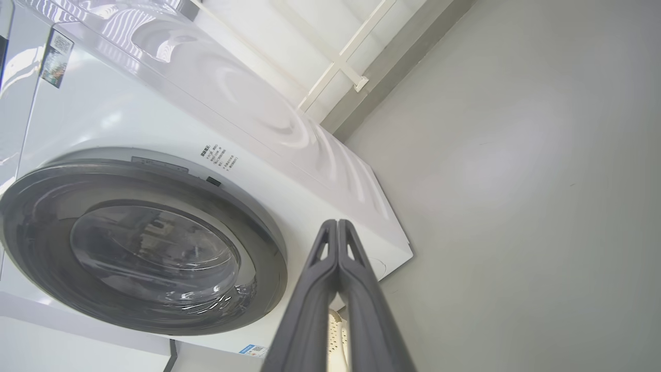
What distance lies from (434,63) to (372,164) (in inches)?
17.92

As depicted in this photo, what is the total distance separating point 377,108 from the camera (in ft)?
3.744

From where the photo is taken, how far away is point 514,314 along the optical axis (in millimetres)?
404

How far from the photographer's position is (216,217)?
400 mm

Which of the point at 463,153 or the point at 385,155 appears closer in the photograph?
the point at 463,153

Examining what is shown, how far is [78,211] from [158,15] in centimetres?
41.1

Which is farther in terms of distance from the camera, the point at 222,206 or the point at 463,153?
the point at 463,153

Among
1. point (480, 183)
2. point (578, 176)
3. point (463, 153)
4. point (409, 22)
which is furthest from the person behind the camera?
point (409, 22)

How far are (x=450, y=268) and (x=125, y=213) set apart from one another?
0.608 metres

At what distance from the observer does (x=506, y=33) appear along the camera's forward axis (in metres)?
0.729

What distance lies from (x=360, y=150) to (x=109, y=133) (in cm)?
86.7

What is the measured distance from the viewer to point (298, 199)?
0.448 meters

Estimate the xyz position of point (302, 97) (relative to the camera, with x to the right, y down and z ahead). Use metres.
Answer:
(-0.132, -0.564, 1.328)

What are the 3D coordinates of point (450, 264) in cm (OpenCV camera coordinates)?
(26.0, 12.4, 53.3)

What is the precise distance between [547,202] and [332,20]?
1156 millimetres

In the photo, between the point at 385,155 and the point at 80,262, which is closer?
the point at 80,262

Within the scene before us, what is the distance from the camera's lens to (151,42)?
396mm

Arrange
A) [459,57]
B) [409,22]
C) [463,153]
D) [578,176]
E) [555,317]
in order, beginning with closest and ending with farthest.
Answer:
[555,317]
[578,176]
[463,153]
[459,57]
[409,22]

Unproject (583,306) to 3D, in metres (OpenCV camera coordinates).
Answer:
(0.367, 0.145, 0.344)

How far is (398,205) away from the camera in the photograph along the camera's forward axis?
2.424 ft

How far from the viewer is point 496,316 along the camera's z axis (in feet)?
1.385

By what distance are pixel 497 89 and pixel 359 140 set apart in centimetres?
56.0

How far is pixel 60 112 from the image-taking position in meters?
0.319
